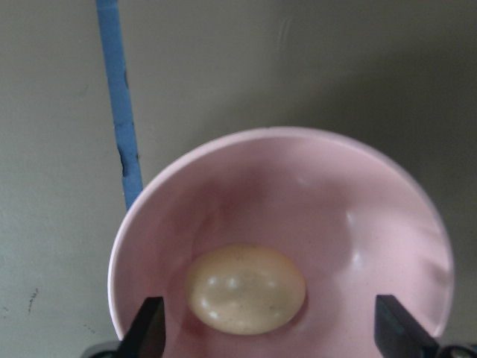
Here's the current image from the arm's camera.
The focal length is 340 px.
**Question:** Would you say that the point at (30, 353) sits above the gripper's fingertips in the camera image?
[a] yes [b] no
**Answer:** b

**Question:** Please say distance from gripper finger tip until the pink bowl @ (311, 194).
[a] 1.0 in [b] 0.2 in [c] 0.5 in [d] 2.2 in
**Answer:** d

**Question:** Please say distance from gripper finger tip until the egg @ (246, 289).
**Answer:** 0.5 in

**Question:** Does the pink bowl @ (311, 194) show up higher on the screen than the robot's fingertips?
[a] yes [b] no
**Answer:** a

